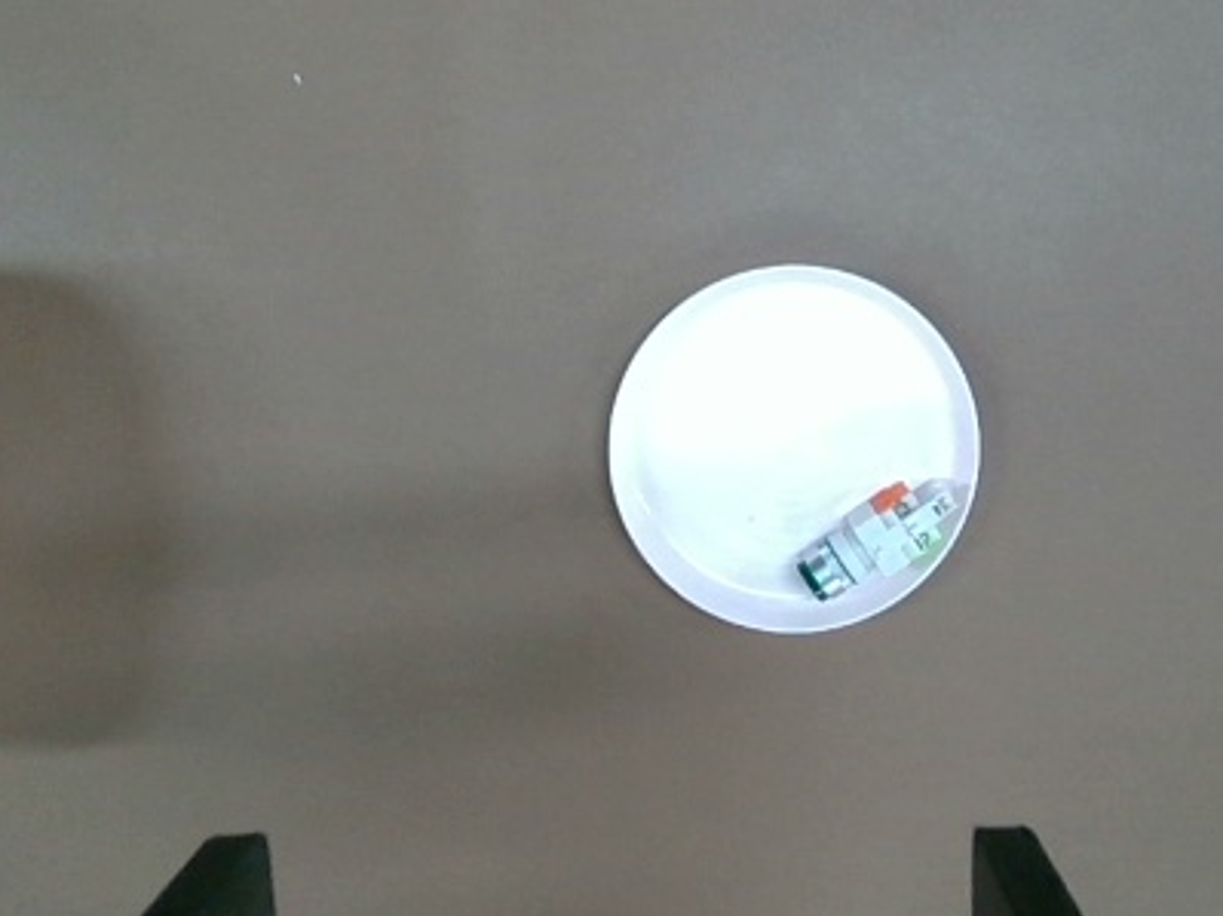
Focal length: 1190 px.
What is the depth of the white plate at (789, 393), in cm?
59.8
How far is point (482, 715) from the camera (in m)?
0.629
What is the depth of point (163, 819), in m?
0.640
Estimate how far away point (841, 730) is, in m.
0.624
